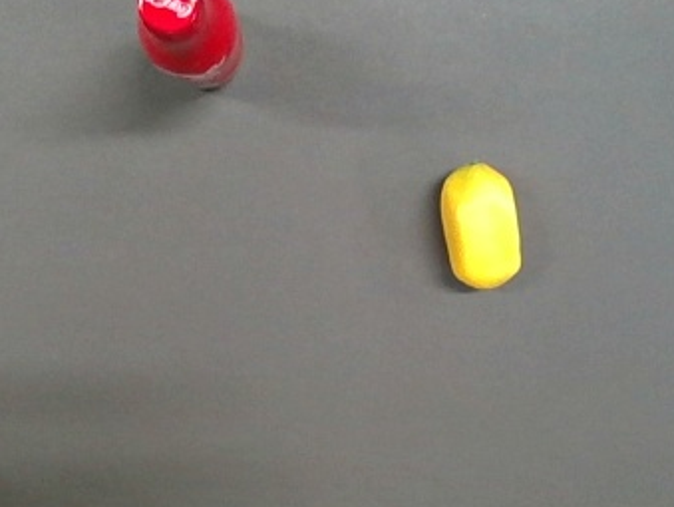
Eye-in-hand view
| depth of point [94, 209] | 20.3 inches. |
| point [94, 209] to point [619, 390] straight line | 15.6 inches. |
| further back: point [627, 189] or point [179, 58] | Point [627, 189]. |
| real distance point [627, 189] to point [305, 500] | 12.4 inches. |
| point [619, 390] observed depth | 22.5 inches. |
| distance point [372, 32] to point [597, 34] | 5.7 inches. |
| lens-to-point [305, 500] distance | 22.1 inches. |
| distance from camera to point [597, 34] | 20.9 inches. |
